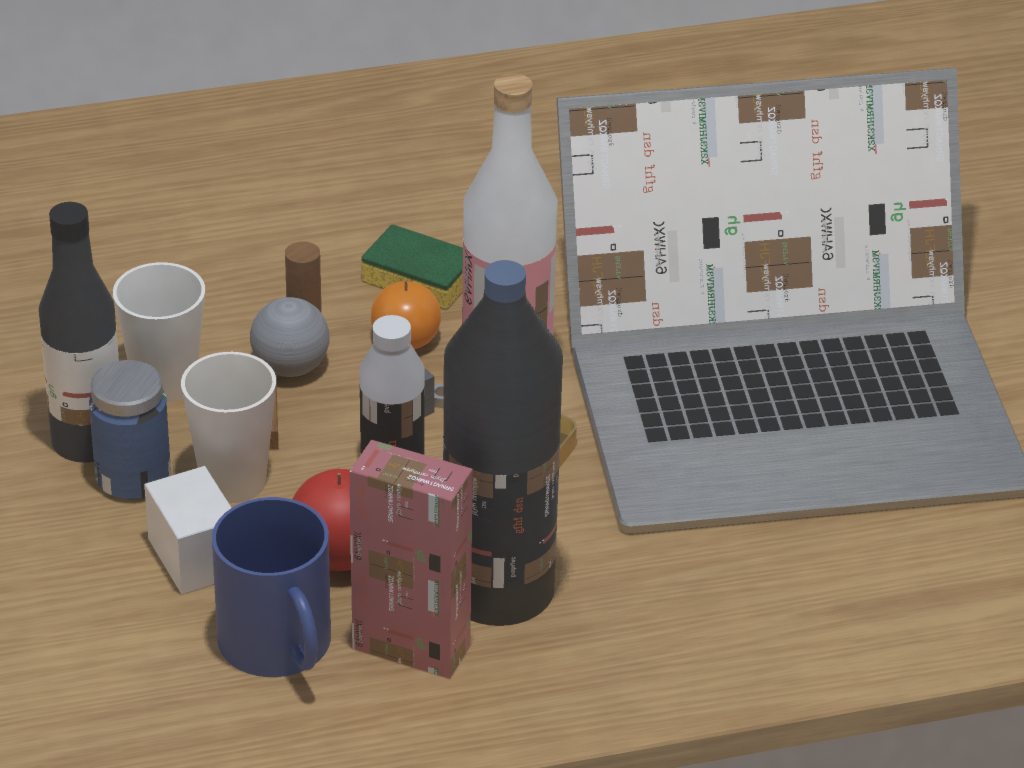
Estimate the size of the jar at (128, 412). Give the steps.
Physical size ≈ 11.2 cm
Opposite edges: (125, 360), (134, 498)
Size in the image = √((134 - 125)² + (498 - 360)²) = 138 px
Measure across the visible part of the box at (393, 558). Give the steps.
Physical size ≈ 9.0 cm
Opposite edges: (351, 558), (471, 560)
Size in the image = √((471 - 351)² + (560 - 558)²) = 120 px
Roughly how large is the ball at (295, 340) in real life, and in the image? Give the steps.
Physical size ≈ 6.6 cm
Opposite edges: (260, 310), (320, 361)
Size in the image = √((320 - 260)² + (361 - 310)²) = 79 px
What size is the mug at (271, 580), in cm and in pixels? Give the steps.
Physical size ≈ 13.5 cm
Opposite edges: (269, 497), (274, 676)
Size in the image = √((274 - 269)² + (676 - 497)²) = 179 px
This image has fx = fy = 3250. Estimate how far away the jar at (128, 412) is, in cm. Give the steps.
Depth = focal length × physical size / size in the image = 3250 × 11.2 / 138 = 263.8 cm
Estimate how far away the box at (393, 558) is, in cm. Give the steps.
Depth = focal length × physical size / size in the image = 3250 × 9.0 / 120 = 243.8 cm
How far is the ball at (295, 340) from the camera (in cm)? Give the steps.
Depth = focal length × physical size / size in the image = 3250 × 6.6 / 79 = 271.5 cm
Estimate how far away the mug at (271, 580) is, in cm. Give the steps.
Depth = focal length × physical size / size in the image = 3250 × 13.5 / 179 = 245.1 cm
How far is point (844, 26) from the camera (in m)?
3.165
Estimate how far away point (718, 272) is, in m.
2.764
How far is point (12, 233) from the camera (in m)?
2.884
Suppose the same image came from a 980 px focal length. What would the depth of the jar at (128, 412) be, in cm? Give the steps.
Depth = focal length × physical size / size in the image = 980 × 11.2 / 138 = 79.5 cm
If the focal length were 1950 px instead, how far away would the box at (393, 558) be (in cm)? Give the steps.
Depth = focal length × physical size / size in the image = 1950 × 9.0 / 120 = 146.2 cm
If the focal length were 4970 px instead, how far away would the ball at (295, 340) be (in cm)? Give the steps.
Depth = focal length × physical size / size in the image = 4970 × 6.6 / 79 = 415.2 cm
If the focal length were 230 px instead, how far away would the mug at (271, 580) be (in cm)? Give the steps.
Depth = focal length × physical size / size in the image = 230 × 13.5 / 179 = 17.3 cm
